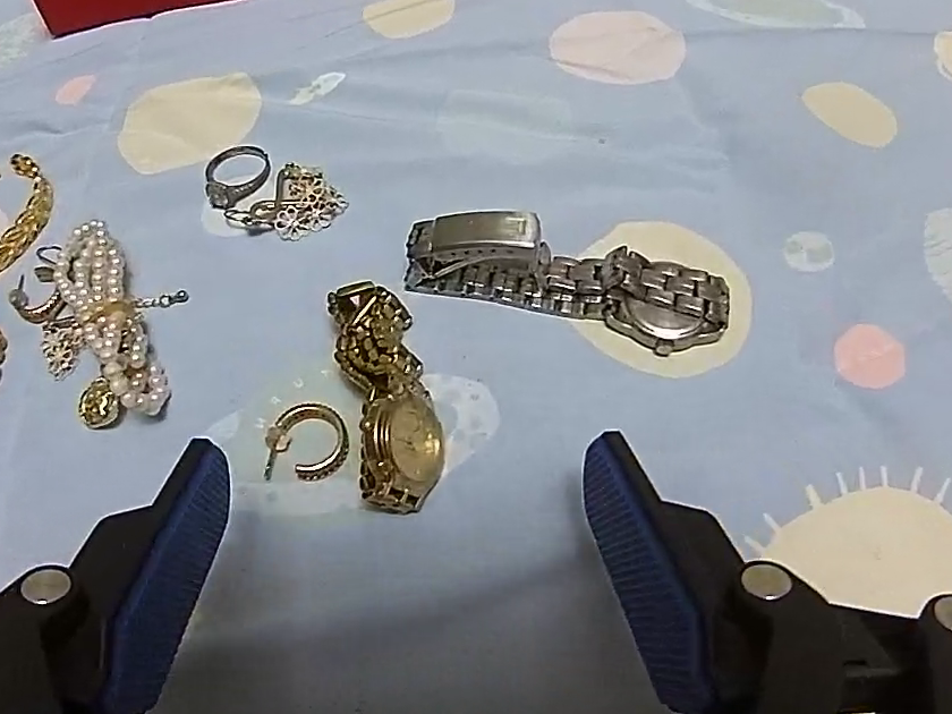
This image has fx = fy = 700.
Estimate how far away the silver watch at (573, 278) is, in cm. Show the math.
Real size ≈ 7.9 cm
Edge pixels: (408, 235), (729, 320)
Size in pixels = √((729 - 408)² + (320 - 235)²) = 332 px
Depth = focal length × real size / size in pixels = 700 × 7.9 / 332 = 16.7 cm
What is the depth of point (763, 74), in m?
0.206
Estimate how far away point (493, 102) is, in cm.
21.2
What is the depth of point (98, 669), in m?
0.062
